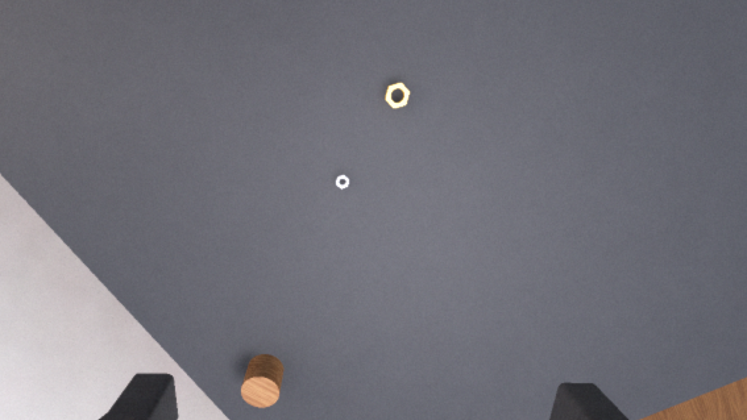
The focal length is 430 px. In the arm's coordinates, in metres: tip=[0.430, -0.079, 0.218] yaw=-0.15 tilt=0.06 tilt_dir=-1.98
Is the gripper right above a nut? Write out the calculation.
Nut: at (403, 99)
Going straight down, the gripper lands at: (345, 163)
Gap right in the picture ≈ 0.042 m
Gap up in the picture ≈ 0.051 m
Picture right, in the arm's axes = (cos(yaw), sin(yaw)) = (cos(-0.15), sin(-0.15)) = (0.989, -0.149)
Picture up, in the arm's axes = (-sin(yaw), cos(yaw)) = (0.149, 0.989)
Move = gap right × picture right + gap up × picture up = 0.042 × (0.989, -0.149) + 0.051 × (0.149, 0.989) = (0.049, 0.044) m
New position = tip + move = (0.430, -0.079) + (0.049, 0.044) = (0.479, -0.035) m
Distance to move = √(0.049² + 0.044²) = 0.066 m
Lined up (within 0.02 m)? 0.066 ≥ 0.02, so no
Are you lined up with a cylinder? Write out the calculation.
Cylinder: at (262, 381)
Going straight down, the gripper lands at: (345, 163)
Gap right in the picture ≈ -0.068 m
Gap up in the picture ≈ -0.198 m
Picture right, in the arm's axes = (cos(yaw), sin(yaw)) = (cos(-0.15), sin(-0.15)) = (0.989, -0.149)
Picture up, in the arm's axes = (-sin(yaw), cos(yaw)) = (0.149, 0.989)
Move = gap right × picture right + gap up × picture up = -0.068 × (0.989, -0.149) + (-0.198) × (0.149, 0.989) = (-0.097, -0.186) m
New position = tip + move = (0.430, -0.079) + (-0.097, -0.186) = (0.333, -0.265) m
Distance to move = √((-0.097)² + (-0.186)²) = 0.210 m
Lined up (within 0.02 m)? 0.210 ≥ 0.02, so no
